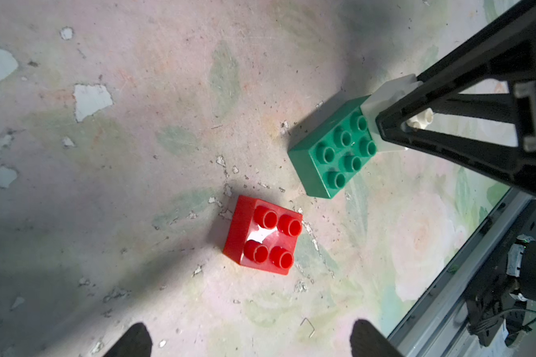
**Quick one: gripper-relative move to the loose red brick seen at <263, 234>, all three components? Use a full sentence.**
Expressed in the hand's own frame, the displacement to the loose red brick seen at <263, 234> is 0.6 cm to the right, 0.3 cm up and 4.2 cm forward.

